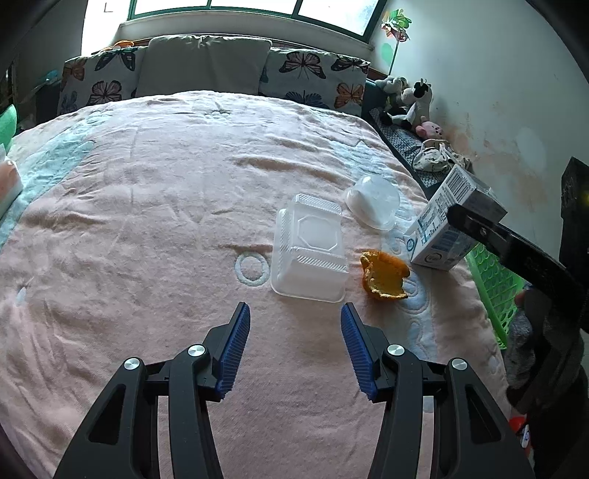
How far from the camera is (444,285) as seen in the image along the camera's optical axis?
0.689 ft

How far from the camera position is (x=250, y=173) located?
8.91 inches

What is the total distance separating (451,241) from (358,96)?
3.698ft

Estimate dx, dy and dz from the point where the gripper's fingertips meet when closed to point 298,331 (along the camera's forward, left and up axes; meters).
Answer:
(0.014, -0.004, -0.019)

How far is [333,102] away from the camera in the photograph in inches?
36.27

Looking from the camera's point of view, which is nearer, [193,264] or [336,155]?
[193,264]

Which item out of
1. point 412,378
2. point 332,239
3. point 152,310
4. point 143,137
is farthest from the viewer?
point 143,137

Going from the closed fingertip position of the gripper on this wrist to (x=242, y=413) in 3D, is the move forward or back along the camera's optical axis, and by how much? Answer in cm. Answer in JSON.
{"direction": "back", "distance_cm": 2.6}

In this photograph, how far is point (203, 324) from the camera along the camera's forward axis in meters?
0.130

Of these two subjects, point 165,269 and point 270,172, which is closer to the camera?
point 165,269

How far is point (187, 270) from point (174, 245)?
0.025m

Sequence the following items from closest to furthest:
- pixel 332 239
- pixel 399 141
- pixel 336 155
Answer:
pixel 332 239 → pixel 336 155 → pixel 399 141

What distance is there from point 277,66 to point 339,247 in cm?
102.0

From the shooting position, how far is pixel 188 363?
0.217ft

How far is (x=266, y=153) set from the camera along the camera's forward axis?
25.8 centimetres

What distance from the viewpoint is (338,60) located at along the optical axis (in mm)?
799

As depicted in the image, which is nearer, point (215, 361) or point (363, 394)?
point (215, 361)

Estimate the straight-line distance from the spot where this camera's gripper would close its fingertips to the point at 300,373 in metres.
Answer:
0.043

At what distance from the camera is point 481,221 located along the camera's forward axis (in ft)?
0.402

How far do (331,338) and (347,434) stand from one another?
0.071 m

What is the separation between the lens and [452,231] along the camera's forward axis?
172 millimetres

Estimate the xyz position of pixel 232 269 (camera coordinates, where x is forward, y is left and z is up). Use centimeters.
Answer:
(15.8, 4.3, -1.4)

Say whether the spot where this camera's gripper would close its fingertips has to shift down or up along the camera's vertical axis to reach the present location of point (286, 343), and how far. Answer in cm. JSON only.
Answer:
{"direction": "down", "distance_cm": 2.5}

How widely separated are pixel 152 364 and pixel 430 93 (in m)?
1.442

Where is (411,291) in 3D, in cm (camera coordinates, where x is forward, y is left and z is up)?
(19.3, -11.3, -3.9)

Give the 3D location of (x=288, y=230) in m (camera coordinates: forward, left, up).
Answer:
(0.174, 0.004, 0.016)

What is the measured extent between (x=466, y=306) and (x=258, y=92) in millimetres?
1063
